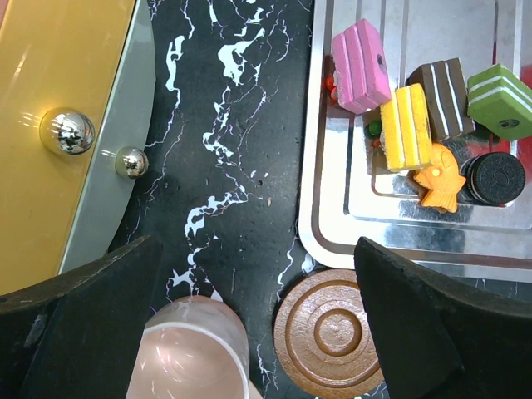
How far is the tray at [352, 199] from the end effector fingertips? Report lengths in meters. Answer: 0.164 meters
How far apart sideways are the gripper tips and the brown saucer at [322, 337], and in what direction? Report lengths in meters. Answer: Right by 0.054 meters
The brown saucer: still ahead of the fingertips after they advance 0.02 meters in the direction they face? Answer yes or no. Answer: No
